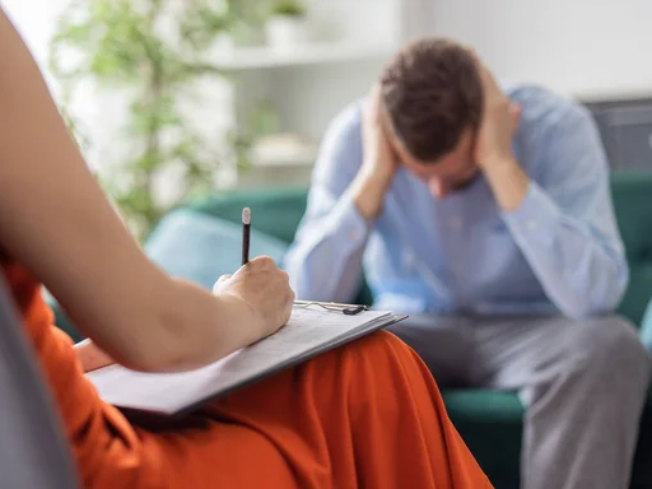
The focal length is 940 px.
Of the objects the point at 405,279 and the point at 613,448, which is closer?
the point at 613,448

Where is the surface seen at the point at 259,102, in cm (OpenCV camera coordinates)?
(-26, -55, 360)

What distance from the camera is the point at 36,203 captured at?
2.16ft

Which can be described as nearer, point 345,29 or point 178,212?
point 178,212

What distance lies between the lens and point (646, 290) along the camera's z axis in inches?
81.9

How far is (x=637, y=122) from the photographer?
3296mm

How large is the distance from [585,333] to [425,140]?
1.39 feet

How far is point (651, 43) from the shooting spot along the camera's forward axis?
134 inches

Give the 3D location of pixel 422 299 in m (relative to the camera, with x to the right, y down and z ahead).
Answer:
(0.20, 0.11, 1.92)

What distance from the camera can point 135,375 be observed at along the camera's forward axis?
92 cm

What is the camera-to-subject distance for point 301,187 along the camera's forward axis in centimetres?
241

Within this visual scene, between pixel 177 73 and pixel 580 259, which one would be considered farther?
pixel 177 73

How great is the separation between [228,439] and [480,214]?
1124 millimetres

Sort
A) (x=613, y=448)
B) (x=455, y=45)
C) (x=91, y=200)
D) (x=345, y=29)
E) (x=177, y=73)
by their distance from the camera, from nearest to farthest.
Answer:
(x=91, y=200) < (x=613, y=448) < (x=455, y=45) < (x=177, y=73) < (x=345, y=29)

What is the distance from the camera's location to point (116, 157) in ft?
9.97

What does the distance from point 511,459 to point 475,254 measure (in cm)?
44

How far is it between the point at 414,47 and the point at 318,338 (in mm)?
886

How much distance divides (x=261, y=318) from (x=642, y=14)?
2913mm

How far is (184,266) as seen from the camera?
214 centimetres

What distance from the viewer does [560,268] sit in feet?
5.61

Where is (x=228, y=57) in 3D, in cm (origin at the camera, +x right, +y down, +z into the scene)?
(-36, -69, 347)

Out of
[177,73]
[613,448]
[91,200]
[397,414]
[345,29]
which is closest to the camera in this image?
[91,200]

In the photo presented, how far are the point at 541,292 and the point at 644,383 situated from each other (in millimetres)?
345
